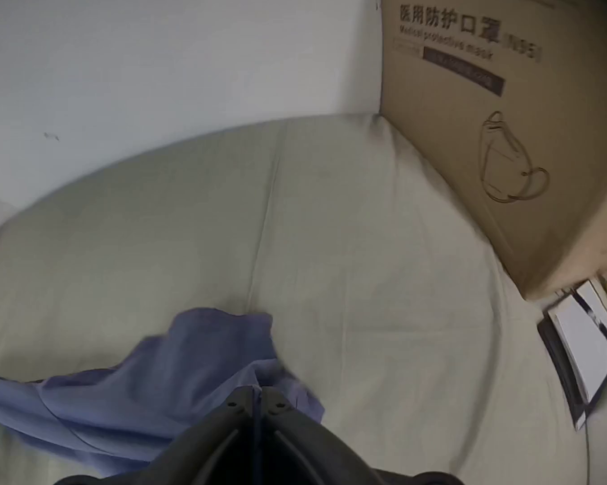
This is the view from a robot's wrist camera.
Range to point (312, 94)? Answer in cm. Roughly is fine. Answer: Approx. 62 centimetres.
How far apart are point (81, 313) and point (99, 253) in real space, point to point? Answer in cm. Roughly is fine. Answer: Approx. 12 centimetres.
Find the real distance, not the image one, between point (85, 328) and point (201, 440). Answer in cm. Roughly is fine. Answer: Approx. 32 centimetres.
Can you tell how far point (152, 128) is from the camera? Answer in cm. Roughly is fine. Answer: Approx. 57 centimetres.
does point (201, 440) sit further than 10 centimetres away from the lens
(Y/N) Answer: N.
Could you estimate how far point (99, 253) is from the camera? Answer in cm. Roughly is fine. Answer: Approx. 33 centimetres.
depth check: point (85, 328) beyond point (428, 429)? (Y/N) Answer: Y.
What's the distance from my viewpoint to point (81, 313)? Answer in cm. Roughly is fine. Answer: Approx. 26 centimetres.
